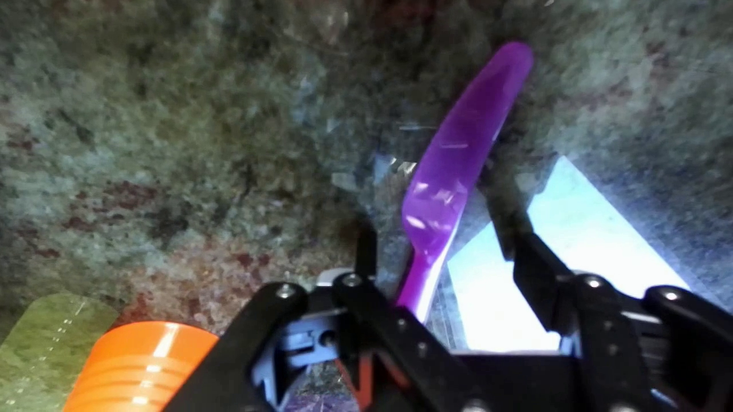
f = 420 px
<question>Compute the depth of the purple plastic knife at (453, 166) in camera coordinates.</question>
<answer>~14.4cm.</answer>
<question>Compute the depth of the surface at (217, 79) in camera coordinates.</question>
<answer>~13.1cm.</answer>
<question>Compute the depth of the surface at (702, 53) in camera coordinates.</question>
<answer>~13.0cm.</answer>
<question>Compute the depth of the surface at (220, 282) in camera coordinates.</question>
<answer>~17.8cm.</answer>
